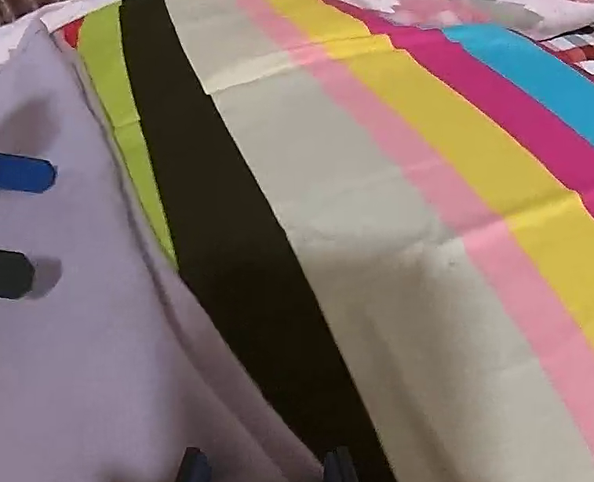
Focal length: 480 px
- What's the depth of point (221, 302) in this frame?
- Approximately 7.3 inches.
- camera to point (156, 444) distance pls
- Somewhere near 5.3 inches.
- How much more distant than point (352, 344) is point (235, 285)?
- Point (235, 285) sits 1.0 inches further back.
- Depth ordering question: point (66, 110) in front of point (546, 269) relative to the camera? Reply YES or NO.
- NO
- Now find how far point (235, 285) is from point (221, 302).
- My estimate is 0.4 inches.
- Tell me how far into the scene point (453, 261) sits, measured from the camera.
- The camera is 7.1 inches from point (453, 261).
